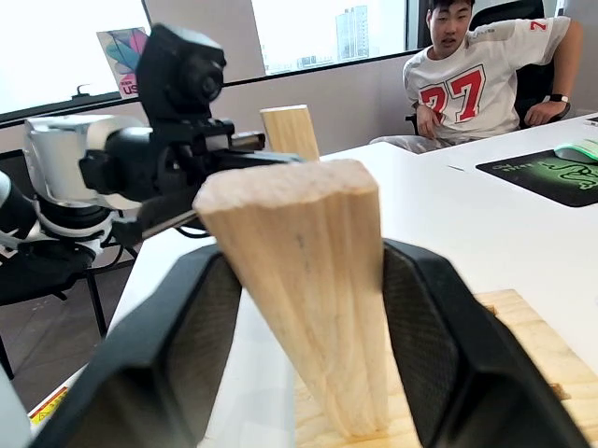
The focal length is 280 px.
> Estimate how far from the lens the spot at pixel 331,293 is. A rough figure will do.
4 inches
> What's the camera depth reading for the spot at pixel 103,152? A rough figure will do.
7 inches
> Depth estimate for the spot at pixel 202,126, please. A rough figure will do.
7 inches
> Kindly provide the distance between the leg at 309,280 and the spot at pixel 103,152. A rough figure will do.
7 inches
